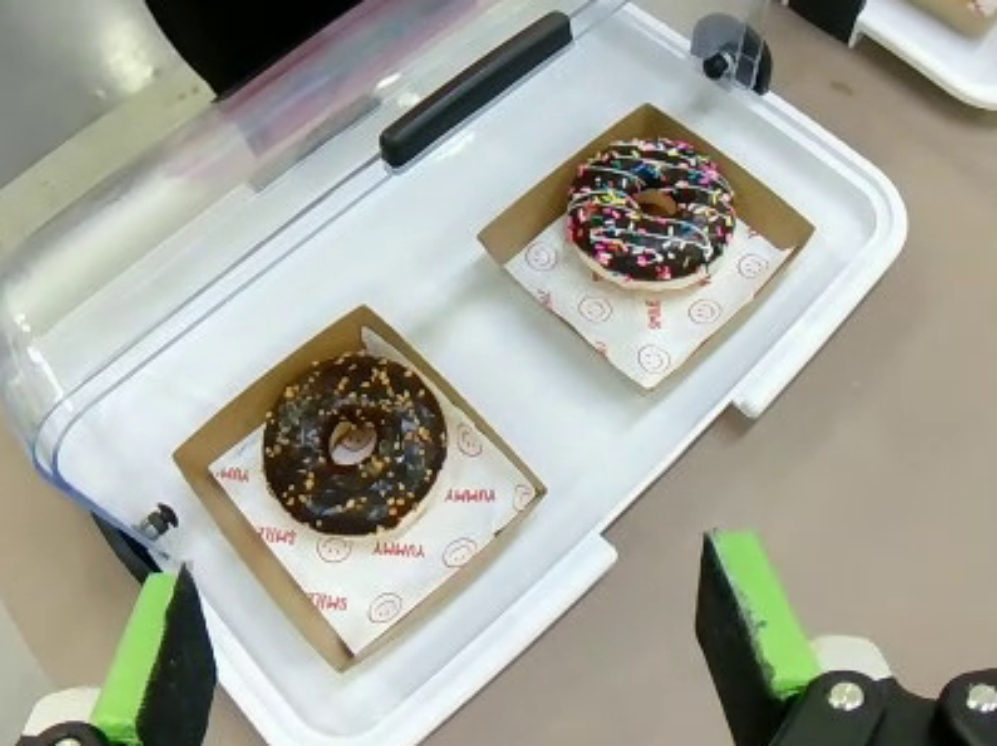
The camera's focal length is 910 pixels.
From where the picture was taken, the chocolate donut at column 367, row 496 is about 425 mm away.
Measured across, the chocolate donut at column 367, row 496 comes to 89 mm.
